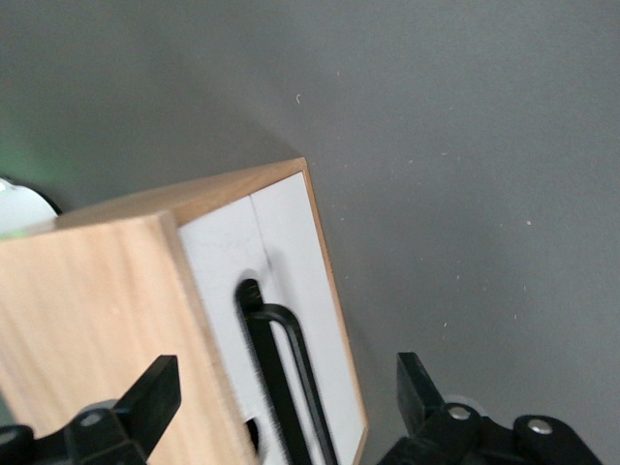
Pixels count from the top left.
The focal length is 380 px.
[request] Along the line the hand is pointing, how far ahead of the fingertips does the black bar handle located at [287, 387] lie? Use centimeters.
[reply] Around 12.2 centimeters.
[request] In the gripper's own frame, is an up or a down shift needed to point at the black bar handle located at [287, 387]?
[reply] Down.
